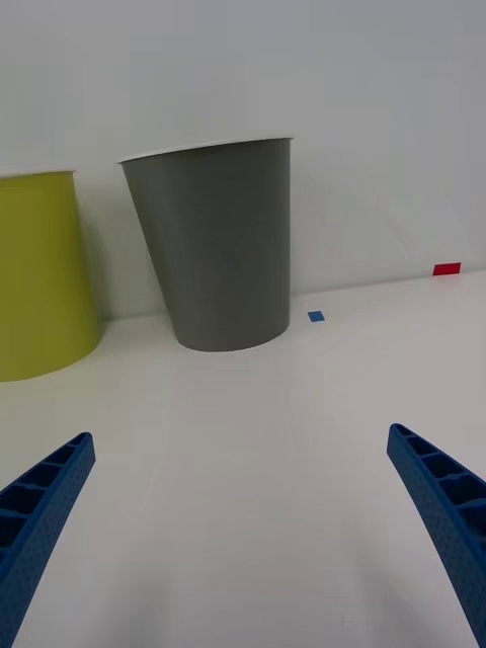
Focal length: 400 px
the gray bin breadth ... 17 centimeters
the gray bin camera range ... 42 centimeters
